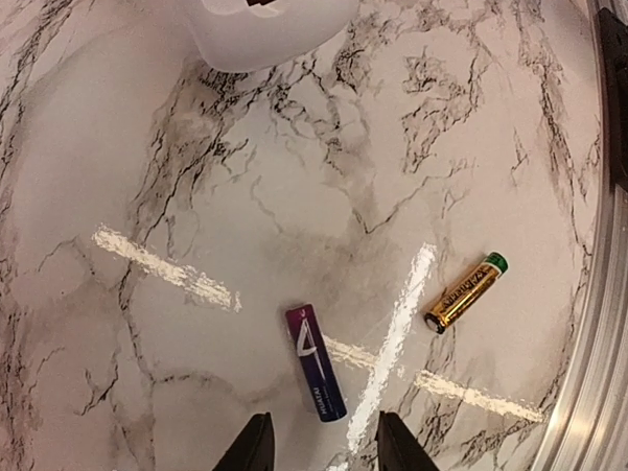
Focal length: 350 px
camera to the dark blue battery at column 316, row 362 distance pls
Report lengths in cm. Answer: approximately 11.5 cm
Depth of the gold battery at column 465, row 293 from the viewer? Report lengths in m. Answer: approximately 0.127 m
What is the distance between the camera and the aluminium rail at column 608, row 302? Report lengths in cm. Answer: approximately 14.9 cm
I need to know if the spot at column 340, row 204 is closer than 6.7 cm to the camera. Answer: no
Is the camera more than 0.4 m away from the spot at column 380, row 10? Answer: no
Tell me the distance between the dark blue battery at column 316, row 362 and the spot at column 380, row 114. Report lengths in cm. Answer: approximately 10.5 cm
